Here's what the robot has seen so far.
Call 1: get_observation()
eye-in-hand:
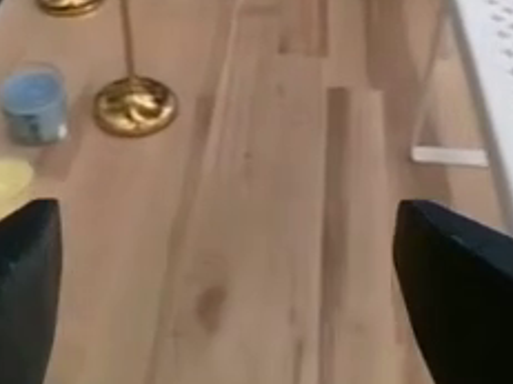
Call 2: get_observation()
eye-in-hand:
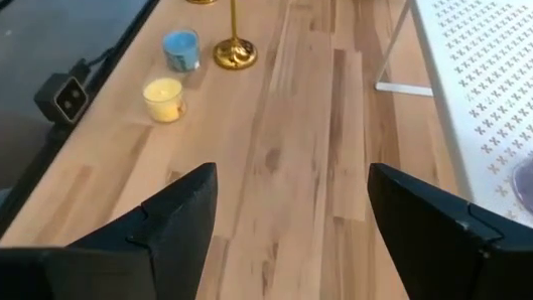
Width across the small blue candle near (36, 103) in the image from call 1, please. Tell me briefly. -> Approximately 4.8 cm.
